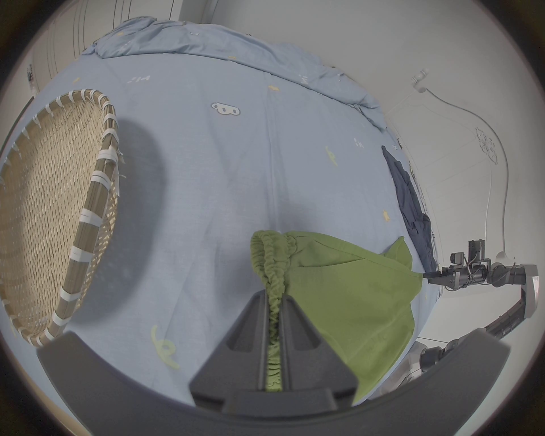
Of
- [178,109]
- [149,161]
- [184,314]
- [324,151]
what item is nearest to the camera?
[184,314]

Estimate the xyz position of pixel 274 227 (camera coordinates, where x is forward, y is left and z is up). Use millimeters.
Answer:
(187, -2, -12)

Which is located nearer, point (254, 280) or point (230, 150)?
point (254, 280)

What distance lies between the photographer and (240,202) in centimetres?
17.8

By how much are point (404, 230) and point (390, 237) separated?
0.133 meters

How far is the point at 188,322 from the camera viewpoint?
116 mm

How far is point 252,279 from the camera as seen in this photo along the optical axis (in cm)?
15.7

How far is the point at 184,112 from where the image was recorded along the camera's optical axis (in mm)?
181

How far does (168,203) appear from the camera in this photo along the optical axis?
142 mm

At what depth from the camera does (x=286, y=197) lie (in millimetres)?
210

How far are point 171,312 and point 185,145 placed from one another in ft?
0.658

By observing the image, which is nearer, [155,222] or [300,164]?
[155,222]

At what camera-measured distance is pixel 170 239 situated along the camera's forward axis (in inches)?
5.24

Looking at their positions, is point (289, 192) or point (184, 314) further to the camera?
point (289, 192)

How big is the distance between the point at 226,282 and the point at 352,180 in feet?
1.056

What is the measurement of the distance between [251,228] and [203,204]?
0.206 feet

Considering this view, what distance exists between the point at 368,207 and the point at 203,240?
335mm

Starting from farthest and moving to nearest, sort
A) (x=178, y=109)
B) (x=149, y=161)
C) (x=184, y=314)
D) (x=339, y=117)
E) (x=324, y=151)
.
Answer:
(x=339, y=117) > (x=324, y=151) > (x=178, y=109) > (x=149, y=161) > (x=184, y=314)

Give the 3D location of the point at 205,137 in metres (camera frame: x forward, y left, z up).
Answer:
(0.184, 0.097, 0.115)

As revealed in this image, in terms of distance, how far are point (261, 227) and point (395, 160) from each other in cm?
75.7

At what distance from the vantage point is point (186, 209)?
0.149 metres

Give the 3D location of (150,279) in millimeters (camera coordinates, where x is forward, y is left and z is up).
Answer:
(113, 122, -61)

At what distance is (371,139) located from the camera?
48.5 centimetres
